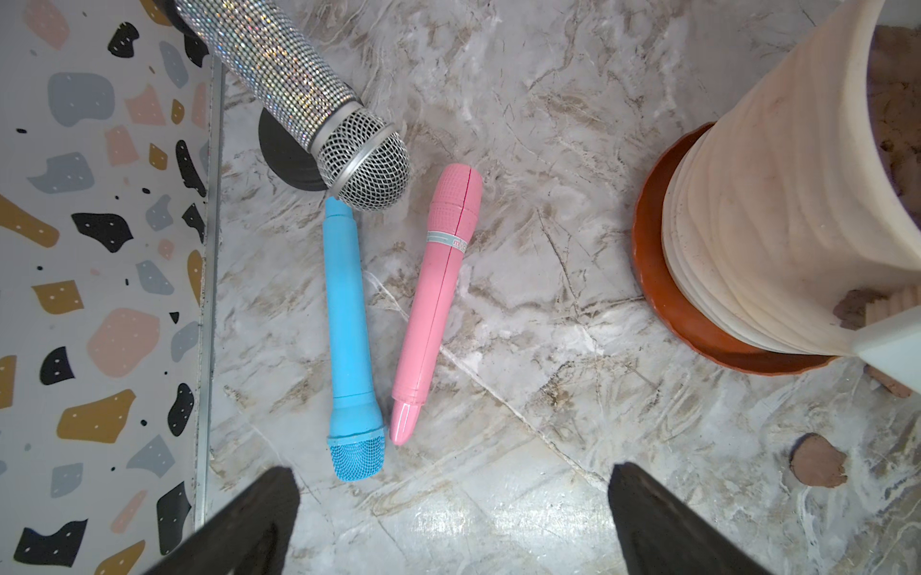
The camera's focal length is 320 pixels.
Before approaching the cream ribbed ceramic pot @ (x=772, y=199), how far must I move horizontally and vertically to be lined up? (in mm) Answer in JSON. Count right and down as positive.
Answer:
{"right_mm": 173, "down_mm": -55}
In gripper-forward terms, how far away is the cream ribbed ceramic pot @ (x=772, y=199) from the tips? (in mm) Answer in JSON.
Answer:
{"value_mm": 117}
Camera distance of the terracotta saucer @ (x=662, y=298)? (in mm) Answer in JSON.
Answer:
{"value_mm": 296}
